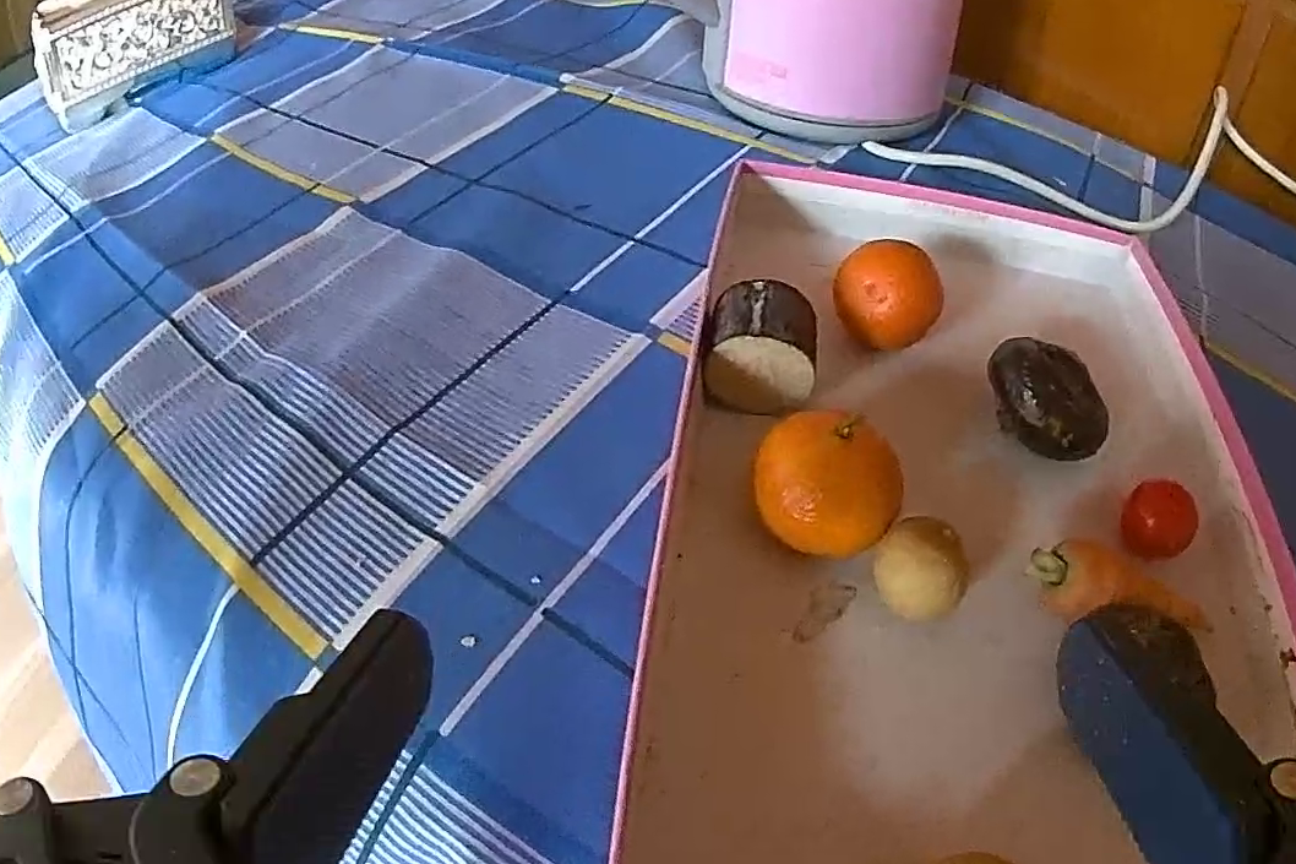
the depth at the small orange fruit at column 826, row 471 in meters?
0.185 metres
Figure out whether the carrot at column 1085, row 576 or the pink-rimmed tray at column 793, row 781 is nearer the camera.
the pink-rimmed tray
Give your best guess for how wide the small orange fruit at column 826, row 471 is. [meters]
0.038 metres
